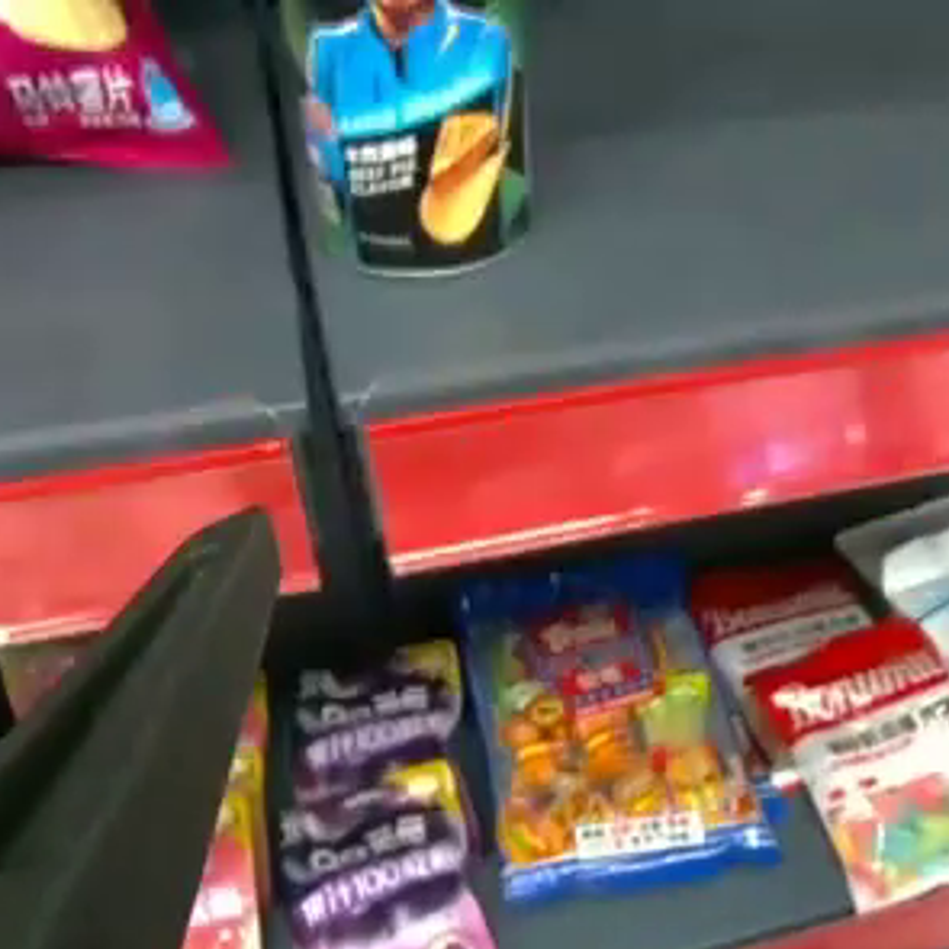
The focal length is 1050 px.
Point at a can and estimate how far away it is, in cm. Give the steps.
Location: (410, 62)
Edges: (303, 139), (525, 135)
Apparent size = √((525 − 303)² + (139 − 135)²) = 222 px
True size ≈ 6.1 cm
Distance = focal length × true size ÷ apparent size = 1050 × 6.1 ÷ 222 = 28.9 cm
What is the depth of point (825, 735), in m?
0.656
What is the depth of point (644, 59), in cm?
42.1
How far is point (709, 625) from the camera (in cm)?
74.6
